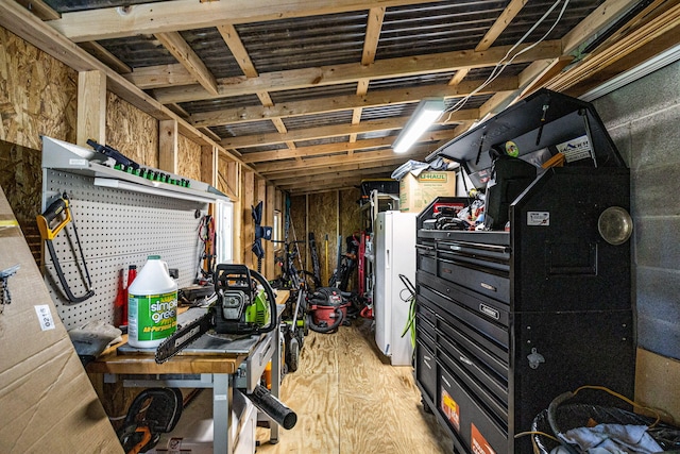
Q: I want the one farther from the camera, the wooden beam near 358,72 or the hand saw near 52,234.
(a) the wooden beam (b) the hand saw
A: (a)
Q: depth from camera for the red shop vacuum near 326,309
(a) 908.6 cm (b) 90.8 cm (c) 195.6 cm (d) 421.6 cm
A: (d)
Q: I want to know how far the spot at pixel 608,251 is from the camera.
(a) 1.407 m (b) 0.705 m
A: (a)
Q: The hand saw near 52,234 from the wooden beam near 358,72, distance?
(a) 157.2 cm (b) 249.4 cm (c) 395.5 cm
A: (a)
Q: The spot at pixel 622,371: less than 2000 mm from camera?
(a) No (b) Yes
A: (b)
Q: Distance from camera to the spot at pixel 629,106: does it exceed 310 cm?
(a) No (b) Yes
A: (a)
